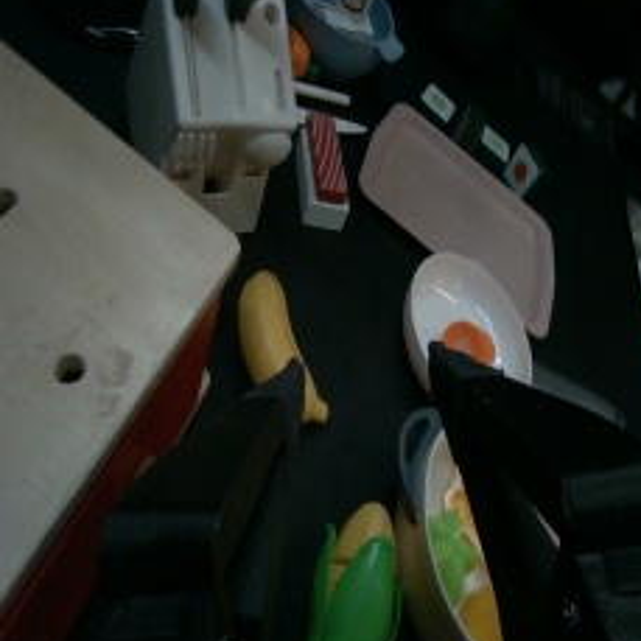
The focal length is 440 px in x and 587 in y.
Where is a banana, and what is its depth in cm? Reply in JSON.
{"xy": [272, 340], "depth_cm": 26.3}
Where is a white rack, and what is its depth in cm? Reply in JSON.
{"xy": [211, 82], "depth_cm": 21.9}
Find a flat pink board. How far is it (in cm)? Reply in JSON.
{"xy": [449, 194], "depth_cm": 43.6}
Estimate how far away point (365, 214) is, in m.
0.378
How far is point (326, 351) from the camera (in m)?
0.305
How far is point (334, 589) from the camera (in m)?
0.212
